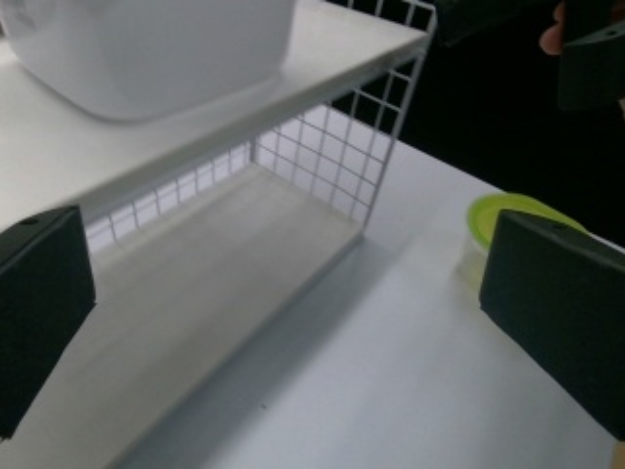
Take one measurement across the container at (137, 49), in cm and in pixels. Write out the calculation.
True size ≈ 12.7 cm
Edge pixels: (20, 60), (284, 60)
Apparent size = 284 - 20 = 264 px
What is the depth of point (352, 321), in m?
0.36
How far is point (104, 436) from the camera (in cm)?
26.1
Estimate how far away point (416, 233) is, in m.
0.44
